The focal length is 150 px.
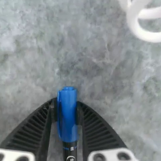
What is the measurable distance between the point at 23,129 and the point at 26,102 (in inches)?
1.31

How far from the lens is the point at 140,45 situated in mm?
128

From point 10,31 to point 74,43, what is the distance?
51 millimetres

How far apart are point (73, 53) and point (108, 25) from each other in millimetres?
37

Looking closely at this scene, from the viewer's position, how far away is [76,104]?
119mm

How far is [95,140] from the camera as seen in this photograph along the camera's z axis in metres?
0.089

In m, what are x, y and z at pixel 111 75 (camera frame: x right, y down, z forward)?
(0.026, -0.004, 0.128)

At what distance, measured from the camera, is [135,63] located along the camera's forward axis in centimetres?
12.9

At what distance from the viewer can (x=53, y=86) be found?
123mm

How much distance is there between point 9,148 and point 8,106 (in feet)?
0.157

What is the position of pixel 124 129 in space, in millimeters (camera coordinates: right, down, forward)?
(37, 42, 131)

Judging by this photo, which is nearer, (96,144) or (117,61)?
(96,144)

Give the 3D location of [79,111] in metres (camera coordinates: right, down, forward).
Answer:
(-0.001, 0.023, 0.113)

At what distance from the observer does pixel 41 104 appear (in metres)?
0.123

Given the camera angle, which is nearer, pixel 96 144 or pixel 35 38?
pixel 96 144

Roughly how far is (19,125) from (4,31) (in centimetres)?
7.4

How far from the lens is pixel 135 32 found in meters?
0.127

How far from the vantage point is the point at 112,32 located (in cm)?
12.5

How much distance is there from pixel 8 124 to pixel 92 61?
0.085 m

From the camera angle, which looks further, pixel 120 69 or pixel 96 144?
pixel 120 69

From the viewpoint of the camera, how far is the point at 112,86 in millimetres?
128
